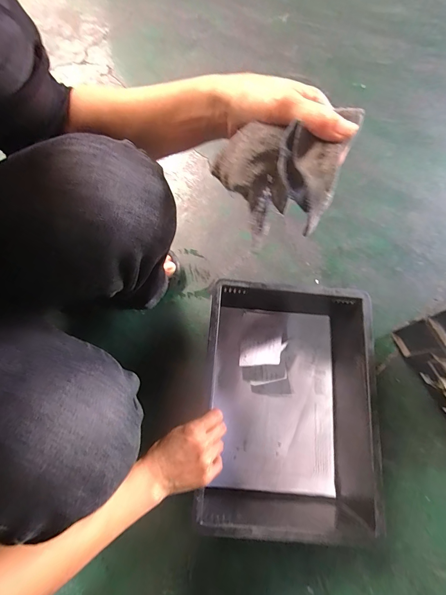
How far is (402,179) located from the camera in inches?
27.45

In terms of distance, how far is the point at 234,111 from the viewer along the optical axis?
243 mm

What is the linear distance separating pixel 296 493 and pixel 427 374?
0.31m

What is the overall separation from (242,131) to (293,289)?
0.28m

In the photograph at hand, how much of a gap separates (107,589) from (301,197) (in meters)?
0.63

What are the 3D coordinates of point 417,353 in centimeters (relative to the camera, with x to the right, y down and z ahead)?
(34.1, 9.9, 52.7)

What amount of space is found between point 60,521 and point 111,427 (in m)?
0.07

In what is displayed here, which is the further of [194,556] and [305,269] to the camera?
[305,269]

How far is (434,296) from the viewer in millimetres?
601

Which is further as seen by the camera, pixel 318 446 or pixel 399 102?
pixel 399 102

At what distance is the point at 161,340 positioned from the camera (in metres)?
0.59

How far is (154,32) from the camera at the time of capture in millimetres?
891

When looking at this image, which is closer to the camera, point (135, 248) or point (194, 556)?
point (135, 248)

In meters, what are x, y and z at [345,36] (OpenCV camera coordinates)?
(0.350, -0.747, 0.860)

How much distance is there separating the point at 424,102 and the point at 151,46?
2.595 ft

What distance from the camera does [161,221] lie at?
0.24m

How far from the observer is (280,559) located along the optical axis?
47.1 cm

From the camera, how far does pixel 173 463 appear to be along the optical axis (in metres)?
0.36

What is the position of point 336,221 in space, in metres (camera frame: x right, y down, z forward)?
(0.247, -0.165, 0.651)

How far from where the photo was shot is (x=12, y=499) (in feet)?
0.60

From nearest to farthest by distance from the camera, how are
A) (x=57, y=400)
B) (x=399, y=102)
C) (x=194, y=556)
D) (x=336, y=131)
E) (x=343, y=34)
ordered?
(x=57, y=400), (x=336, y=131), (x=194, y=556), (x=399, y=102), (x=343, y=34)

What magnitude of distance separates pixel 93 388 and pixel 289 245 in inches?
20.37

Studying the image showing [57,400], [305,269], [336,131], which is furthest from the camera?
[305,269]
